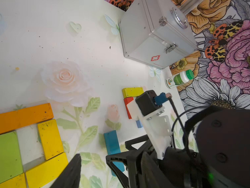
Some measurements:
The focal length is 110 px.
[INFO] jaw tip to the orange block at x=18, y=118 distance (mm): 180
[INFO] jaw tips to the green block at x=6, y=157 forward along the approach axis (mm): 47
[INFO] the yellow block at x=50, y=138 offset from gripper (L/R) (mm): 111 left
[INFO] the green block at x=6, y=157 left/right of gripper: left
